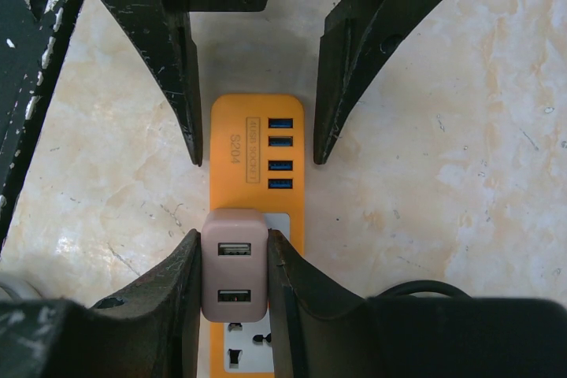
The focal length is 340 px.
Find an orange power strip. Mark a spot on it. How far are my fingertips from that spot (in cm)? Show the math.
Where the fingertips would meet: pixel (239, 238), depth ≈ 14.9 cm
Orange power strip: pixel (258, 149), depth ≈ 17.2 cm
Ahead = object depth - fingertip depth = 17.2 - 14.9 = 2.3 cm
Right of the fingertips ≈ 0.9 cm
Down from the fingertips ≈ -4.2 cm
Total distance = sqrt(ahead^2 + right^2 + down^2) = sqrt(2.3^2 + 0.9^2 + (-4.2)^2) = 4.9 cm
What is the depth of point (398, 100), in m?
0.21
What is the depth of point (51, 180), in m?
0.20
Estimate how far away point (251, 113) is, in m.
0.17
